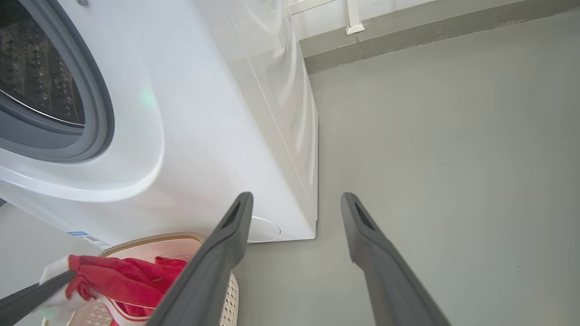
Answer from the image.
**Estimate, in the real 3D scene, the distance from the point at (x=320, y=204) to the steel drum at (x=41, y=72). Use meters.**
Roughly 0.725 m.

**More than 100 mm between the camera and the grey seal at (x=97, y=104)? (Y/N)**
Y.

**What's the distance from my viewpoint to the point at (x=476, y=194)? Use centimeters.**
Roughly 42.9 cm.

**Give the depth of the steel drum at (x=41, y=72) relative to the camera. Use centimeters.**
Roughly 49.1 cm.

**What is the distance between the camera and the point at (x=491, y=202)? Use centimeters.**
Roughly 40.9 cm.

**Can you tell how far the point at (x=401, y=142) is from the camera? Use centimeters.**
Roughly 57.9 cm.

